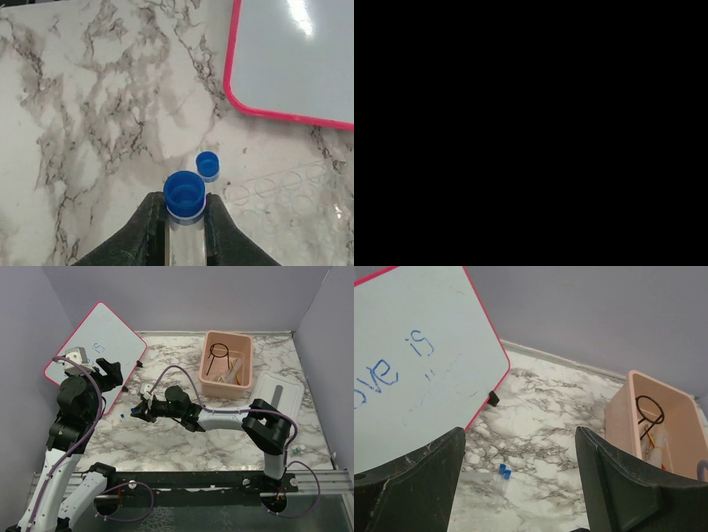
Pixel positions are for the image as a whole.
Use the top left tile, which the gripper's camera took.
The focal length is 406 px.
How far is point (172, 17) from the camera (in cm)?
41.4
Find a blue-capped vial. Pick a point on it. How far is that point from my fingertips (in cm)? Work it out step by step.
Where the fingertips would meet: pixel (187, 202), depth ≈ 14.9 cm
Blue-capped vial: pixel (185, 193), depth ≈ 12.7 cm
Ahead = object depth - fingertip depth = 12.7 - 14.9 = -2.2 cm
Right of the fingertips ≈ 0.0 cm
Down from the fingertips ≈ -0.6 cm
Total distance = sqrt(ahead^2 + right^2 + down^2) = sqrt((-2.2)^2 + 0.0^2 + (-0.6)^2) = 2.3 cm
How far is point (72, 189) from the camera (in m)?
0.313
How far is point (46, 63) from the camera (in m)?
0.384
